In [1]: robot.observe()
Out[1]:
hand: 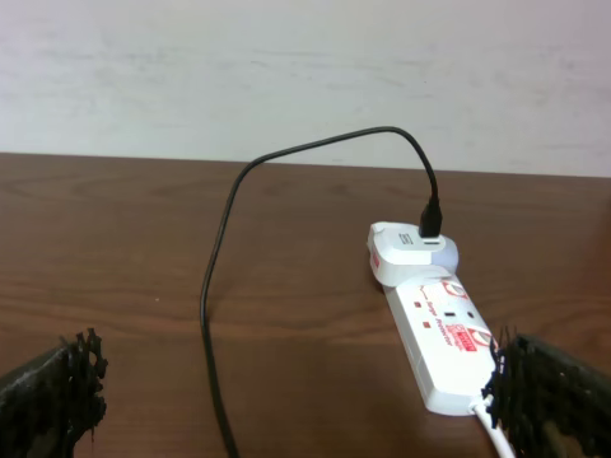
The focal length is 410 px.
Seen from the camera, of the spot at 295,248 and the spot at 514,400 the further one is the spot at 295,248.
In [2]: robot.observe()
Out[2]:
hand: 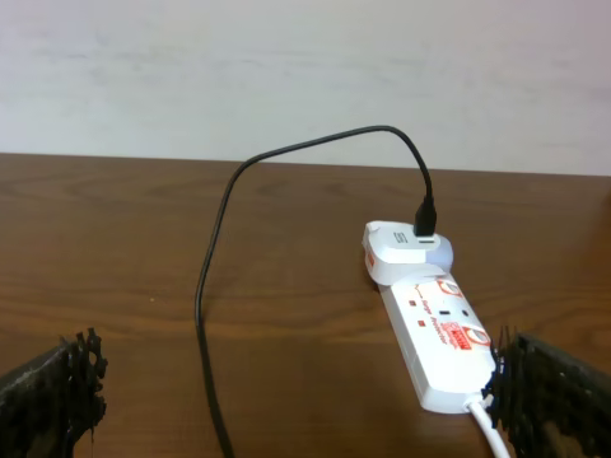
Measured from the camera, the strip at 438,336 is 0.291 m away.
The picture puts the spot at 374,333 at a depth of 0.327 m.
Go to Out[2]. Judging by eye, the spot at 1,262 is 0.370 m from the camera.
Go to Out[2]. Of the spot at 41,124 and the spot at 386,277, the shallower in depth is the spot at 386,277.
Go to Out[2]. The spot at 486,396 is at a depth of 0.262 m.
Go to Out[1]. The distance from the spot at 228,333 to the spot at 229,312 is 0.025 m.
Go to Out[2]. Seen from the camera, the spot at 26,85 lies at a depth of 0.533 m.
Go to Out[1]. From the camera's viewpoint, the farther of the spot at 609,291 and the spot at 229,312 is the spot at 609,291.
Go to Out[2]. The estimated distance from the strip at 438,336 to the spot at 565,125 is 0.489 m.
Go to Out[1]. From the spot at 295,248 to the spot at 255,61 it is 0.274 m.
